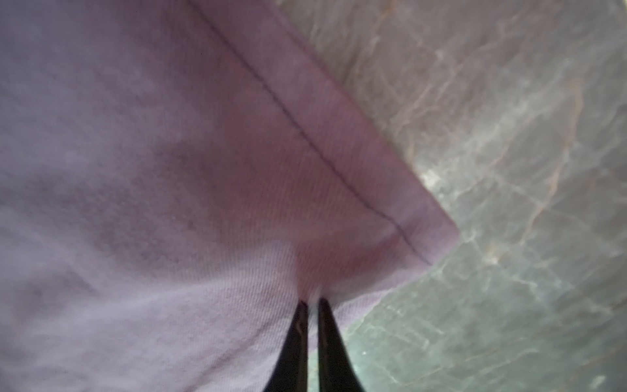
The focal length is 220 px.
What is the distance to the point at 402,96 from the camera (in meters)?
0.069

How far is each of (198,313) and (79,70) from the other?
3.77 inches

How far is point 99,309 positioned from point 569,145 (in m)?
0.190

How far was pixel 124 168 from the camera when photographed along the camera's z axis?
0.076 m

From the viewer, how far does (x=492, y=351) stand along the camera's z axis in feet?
0.351

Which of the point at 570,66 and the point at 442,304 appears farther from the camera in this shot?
the point at 442,304

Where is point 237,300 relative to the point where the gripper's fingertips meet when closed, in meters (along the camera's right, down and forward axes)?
(-0.031, -0.004, 0.005)

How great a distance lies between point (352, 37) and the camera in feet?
0.212

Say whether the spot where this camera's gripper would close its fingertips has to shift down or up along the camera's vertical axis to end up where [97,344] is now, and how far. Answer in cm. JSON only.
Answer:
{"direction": "down", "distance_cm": 1.8}

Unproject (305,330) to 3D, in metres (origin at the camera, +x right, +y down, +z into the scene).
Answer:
(-0.001, 0.046, 0.077)

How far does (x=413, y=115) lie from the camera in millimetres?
71

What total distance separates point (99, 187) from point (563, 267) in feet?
0.589

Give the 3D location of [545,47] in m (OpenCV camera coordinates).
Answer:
(0.068, -0.038, 0.063)

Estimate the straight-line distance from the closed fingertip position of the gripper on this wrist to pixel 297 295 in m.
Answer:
0.009

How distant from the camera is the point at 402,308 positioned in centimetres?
10.0

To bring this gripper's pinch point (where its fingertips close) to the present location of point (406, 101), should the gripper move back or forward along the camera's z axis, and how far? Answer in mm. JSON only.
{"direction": "back", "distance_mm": 25}

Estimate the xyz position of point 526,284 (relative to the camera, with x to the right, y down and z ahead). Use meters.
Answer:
(0.091, 0.037, 0.092)

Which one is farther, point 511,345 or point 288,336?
point 511,345

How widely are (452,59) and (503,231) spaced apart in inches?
2.47

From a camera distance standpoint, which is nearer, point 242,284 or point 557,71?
point 557,71

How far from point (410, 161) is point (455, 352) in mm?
97

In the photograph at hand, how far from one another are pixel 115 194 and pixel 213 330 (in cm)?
7.0

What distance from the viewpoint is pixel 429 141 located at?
0.074 meters

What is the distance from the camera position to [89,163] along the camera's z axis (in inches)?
2.98

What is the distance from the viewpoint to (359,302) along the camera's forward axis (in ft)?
0.316
